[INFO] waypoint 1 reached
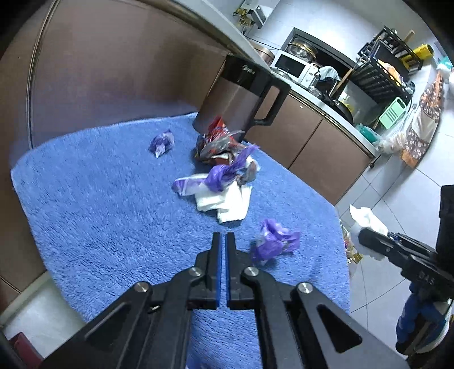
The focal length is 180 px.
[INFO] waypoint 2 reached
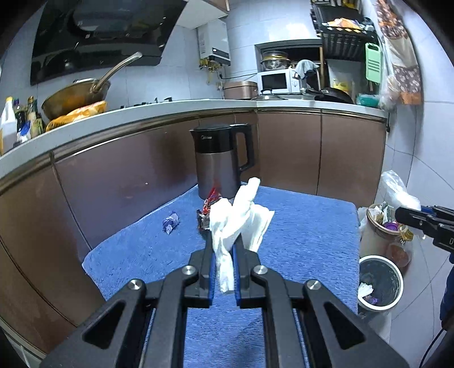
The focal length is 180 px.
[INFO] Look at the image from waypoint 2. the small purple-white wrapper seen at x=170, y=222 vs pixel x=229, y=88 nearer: the small purple-white wrapper seen at x=170, y=222
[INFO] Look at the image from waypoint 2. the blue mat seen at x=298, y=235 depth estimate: 38.0 cm
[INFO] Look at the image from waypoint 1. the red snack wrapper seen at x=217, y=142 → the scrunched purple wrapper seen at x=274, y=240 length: 17.4 cm
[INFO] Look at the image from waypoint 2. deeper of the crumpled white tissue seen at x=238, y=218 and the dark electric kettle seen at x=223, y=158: the dark electric kettle
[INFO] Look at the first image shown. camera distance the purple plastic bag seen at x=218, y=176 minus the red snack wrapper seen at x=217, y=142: -4.6 cm
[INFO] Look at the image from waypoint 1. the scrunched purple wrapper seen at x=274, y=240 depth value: 19.2 cm
